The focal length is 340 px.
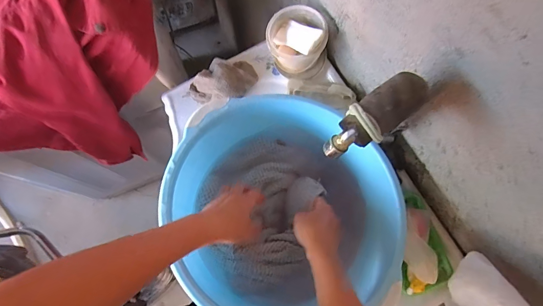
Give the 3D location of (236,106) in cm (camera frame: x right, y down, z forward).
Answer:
(-5.8, -7.8, 56.7)

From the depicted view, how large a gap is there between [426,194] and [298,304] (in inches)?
11.89

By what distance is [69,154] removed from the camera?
132.7 cm

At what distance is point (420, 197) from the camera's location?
2.037 ft

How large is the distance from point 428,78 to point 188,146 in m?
0.37

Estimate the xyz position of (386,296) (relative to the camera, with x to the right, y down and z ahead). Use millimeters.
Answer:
(166, 206, 486)

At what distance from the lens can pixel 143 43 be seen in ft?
1.95

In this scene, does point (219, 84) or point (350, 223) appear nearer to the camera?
point (350, 223)

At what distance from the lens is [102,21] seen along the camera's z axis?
54.5 centimetres

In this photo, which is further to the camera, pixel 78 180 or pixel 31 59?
pixel 78 180

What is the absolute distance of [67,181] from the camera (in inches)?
55.43

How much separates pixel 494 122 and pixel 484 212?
170 mm

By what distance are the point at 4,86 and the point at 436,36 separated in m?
0.65

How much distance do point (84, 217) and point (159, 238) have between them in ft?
4.14

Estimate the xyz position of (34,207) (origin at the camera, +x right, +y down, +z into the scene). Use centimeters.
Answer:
(-100.7, 23.2, 143.2)

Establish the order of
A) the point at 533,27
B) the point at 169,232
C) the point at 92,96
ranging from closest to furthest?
the point at 533,27 → the point at 169,232 → the point at 92,96

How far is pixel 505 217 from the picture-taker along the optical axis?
0.48 meters

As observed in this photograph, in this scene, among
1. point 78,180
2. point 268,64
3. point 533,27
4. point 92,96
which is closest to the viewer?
point 533,27

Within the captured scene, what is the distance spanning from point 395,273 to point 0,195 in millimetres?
1598

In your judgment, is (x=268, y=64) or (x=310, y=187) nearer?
(x=310, y=187)

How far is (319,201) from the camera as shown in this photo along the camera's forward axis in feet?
1.84

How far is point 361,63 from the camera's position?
627 mm

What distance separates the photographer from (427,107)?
512mm
